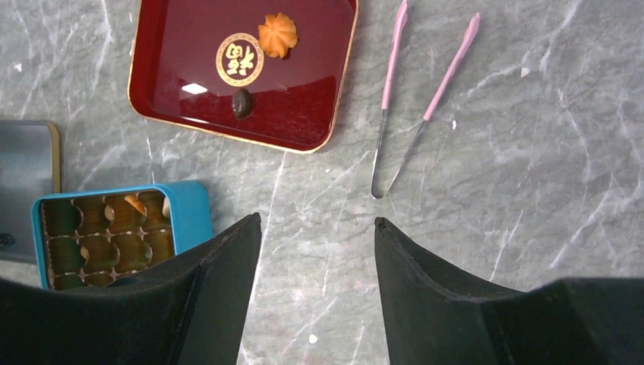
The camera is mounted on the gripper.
Express the location of the orange flower cookie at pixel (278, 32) relative to the camera as a 3D vector in centimetres, with the axes being x right, y down, z forward.
Answer:
[-4.9, -14.7, 32.5]
